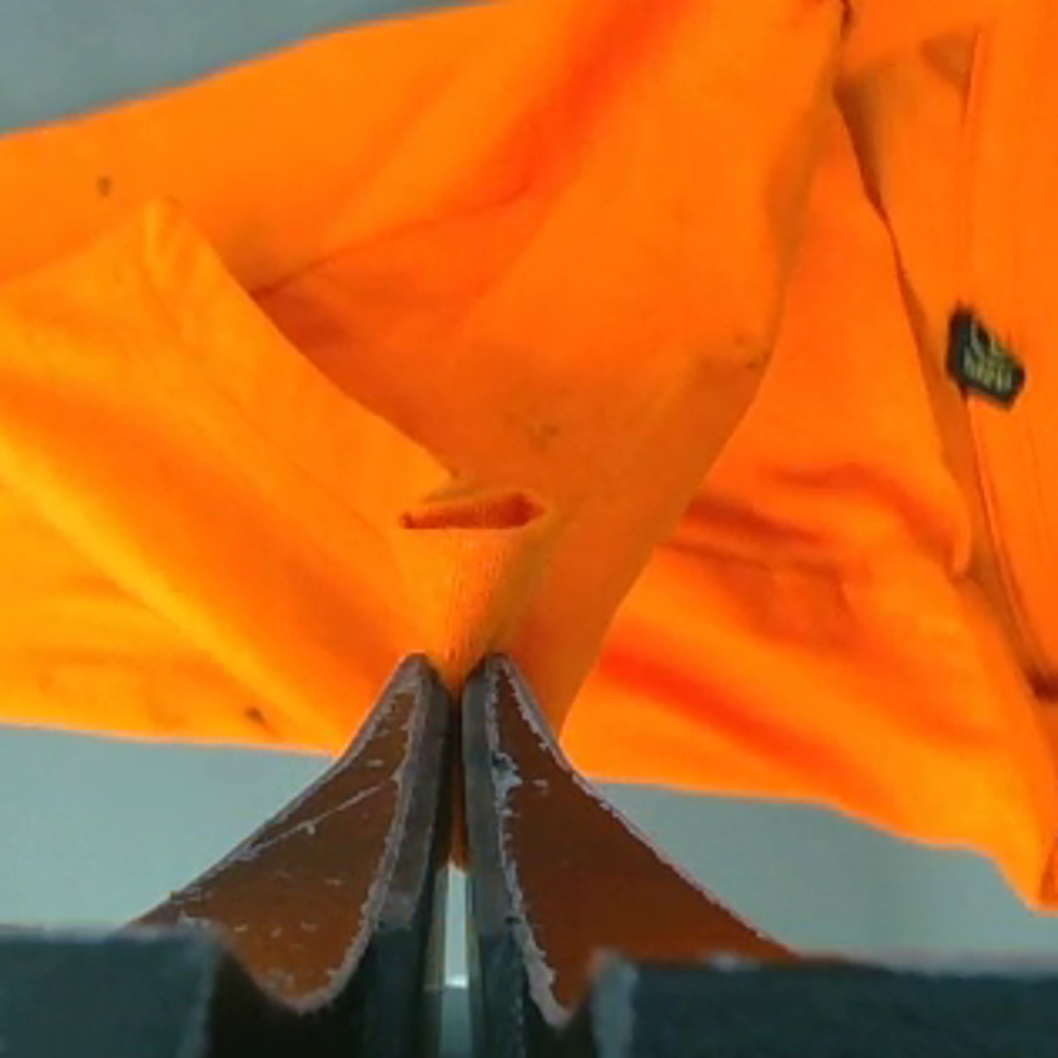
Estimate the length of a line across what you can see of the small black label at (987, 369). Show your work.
Actual span ≈ 1.9 cm
Opposite edges: (948, 330), (1016, 398)
Span in the image = sqrt((1016 - 948)^2 + (398 - 330)^2) = 96 px
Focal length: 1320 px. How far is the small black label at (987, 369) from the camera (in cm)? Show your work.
Distance = focal length * actual span / span in the image = 1320 * 1.9 / 96 = 26.1 cm
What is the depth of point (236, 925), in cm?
7.5
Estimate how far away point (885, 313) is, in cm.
26.3
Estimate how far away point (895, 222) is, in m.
0.260
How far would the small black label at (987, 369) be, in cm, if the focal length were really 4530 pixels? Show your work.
Distance = focal length * actual span / span in the image = 4530 * 1.9 / 96 = 89.7 cm
